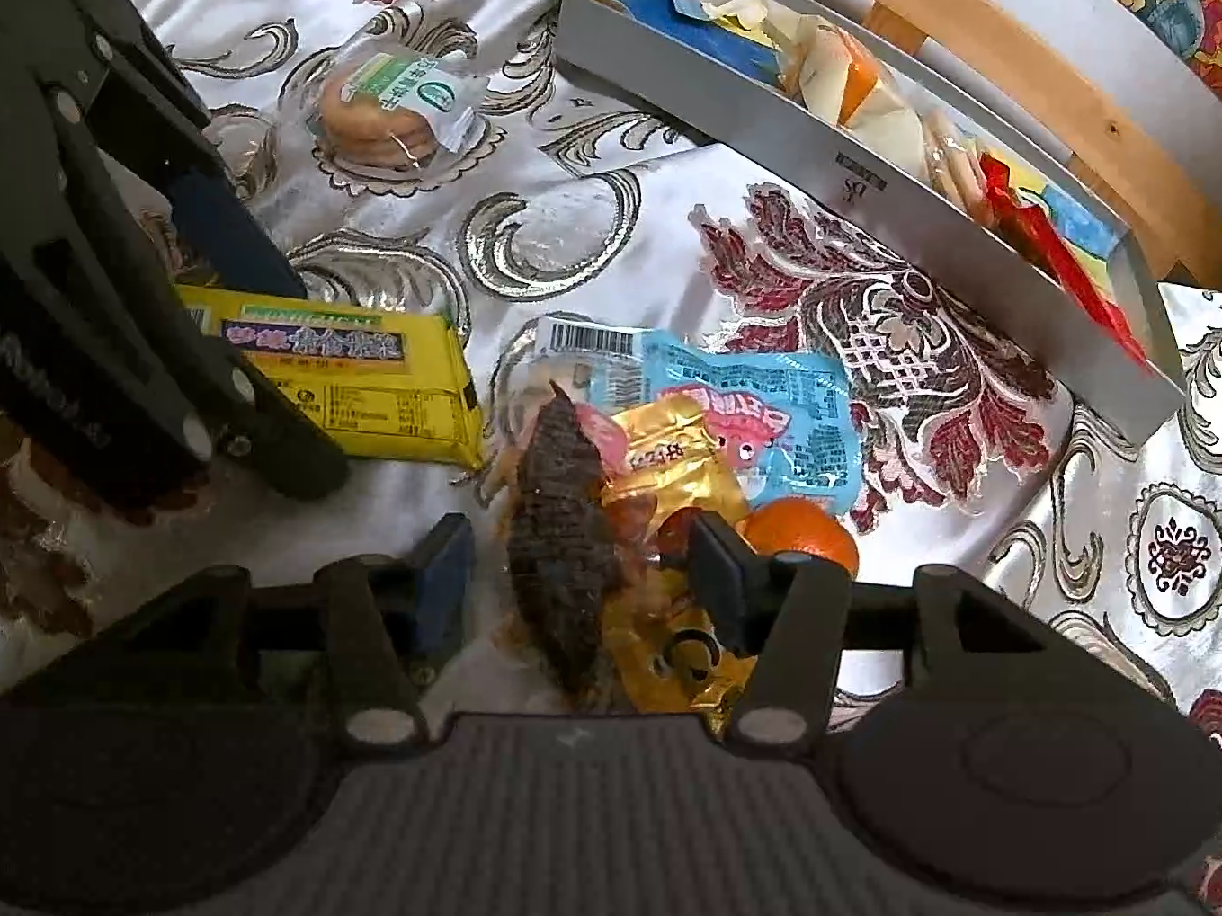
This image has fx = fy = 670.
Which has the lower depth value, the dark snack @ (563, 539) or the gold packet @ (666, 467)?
The dark snack
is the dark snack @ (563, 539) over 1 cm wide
Yes
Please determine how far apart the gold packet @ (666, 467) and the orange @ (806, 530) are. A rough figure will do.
4 cm
